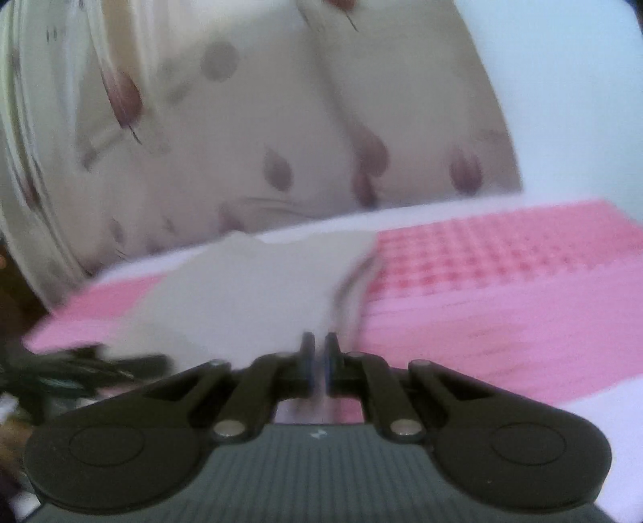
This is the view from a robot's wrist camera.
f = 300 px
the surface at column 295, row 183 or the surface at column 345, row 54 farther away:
The surface at column 295, row 183
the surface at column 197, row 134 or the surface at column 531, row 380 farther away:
The surface at column 197, row 134
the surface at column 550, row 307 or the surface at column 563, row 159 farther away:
The surface at column 563, row 159
